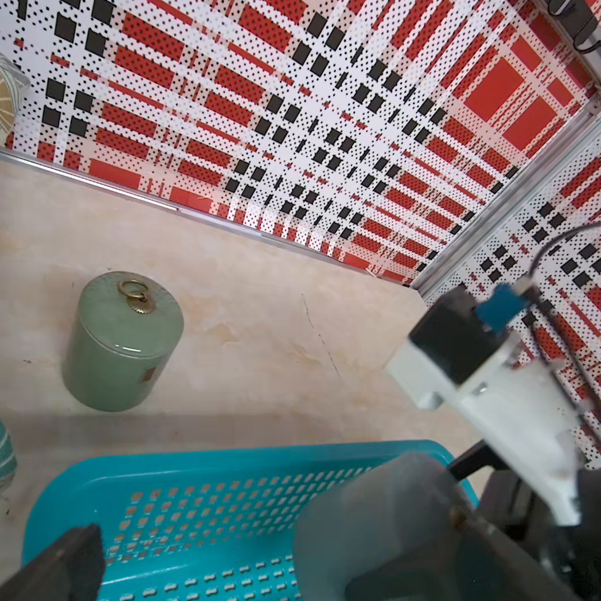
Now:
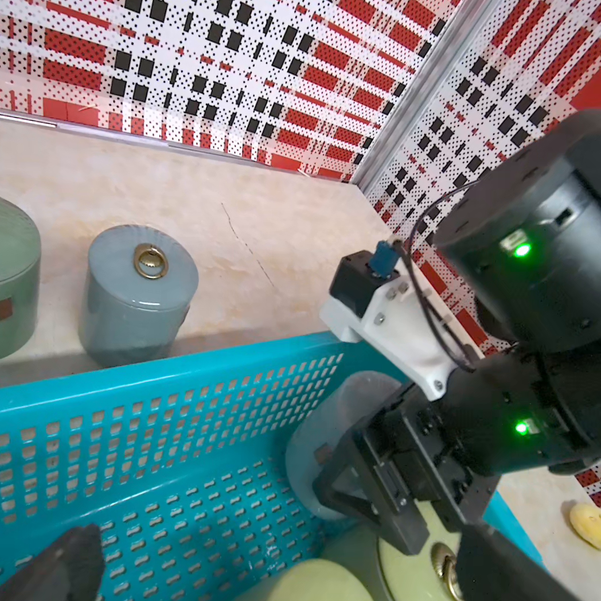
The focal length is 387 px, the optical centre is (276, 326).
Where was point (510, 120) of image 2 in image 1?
[573, 262]
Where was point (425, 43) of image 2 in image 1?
[498, 183]
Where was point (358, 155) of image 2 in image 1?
[422, 264]
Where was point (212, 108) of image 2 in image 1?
[303, 210]
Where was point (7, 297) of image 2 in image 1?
[153, 366]
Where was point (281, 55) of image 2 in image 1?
[370, 177]
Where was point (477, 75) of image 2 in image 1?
[544, 217]
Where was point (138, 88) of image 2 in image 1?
[248, 187]
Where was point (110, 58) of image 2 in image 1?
[233, 164]
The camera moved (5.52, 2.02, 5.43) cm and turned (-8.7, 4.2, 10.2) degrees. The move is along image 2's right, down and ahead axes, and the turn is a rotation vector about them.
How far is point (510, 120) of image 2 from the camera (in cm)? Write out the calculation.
Match in image 1: (573, 262)
Lens distortion: small, but non-square pixels can throw off triangulation
Estimated depth ≈ 64.1 cm
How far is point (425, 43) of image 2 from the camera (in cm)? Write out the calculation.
Match in image 1: (498, 183)
Lens distortion: small, but non-square pixels can throw off triangulation
Estimated depth ≈ 68.2 cm
